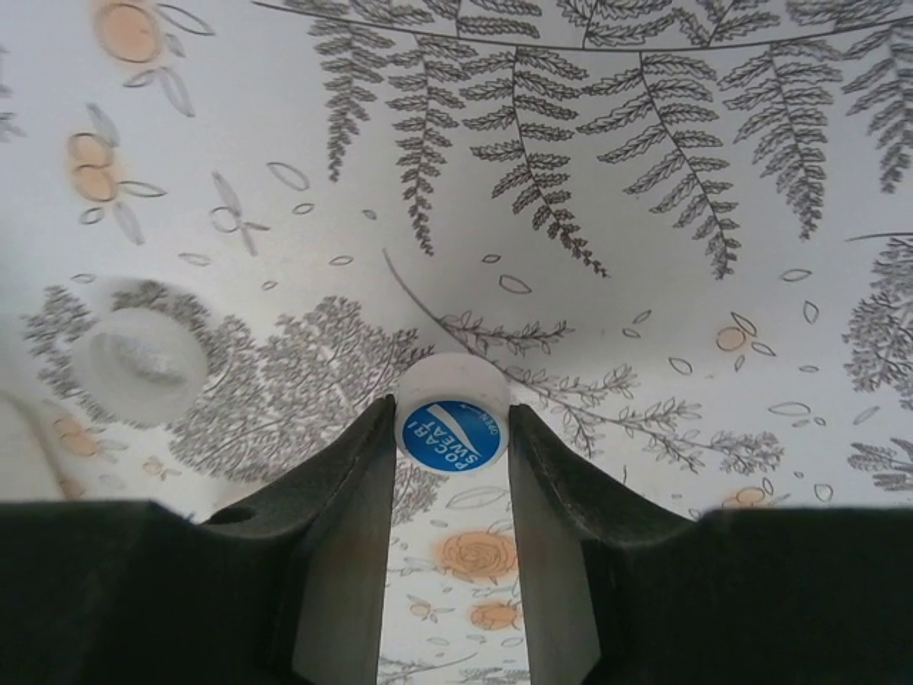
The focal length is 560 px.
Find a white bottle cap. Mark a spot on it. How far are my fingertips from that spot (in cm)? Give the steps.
Where the fingertips would meet: pixel (452, 412), depth ≈ 14.9 cm
White bottle cap: pixel (451, 396), depth ≈ 13.2 cm
Forward = object depth − fingertip depth = 13.2 − 14.9 = -1.7 cm
Right of the fingertips ≈ 0.0 cm
Down from the fingertips ≈ -0.6 cm
Distance = √(forward² + right² + down²) = √((-1.7)² + 0.0² + (-0.6)²) = 1.8 cm
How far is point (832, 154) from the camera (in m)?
0.119
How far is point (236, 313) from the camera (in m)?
0.151
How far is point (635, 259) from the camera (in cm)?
13.5
